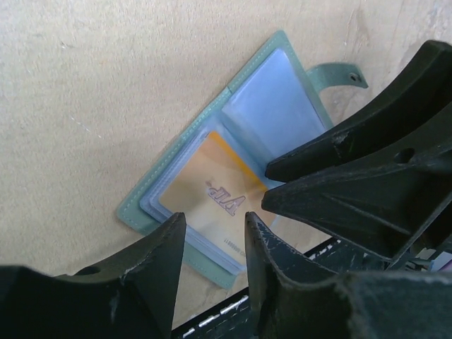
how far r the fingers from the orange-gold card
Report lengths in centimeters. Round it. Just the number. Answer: 4
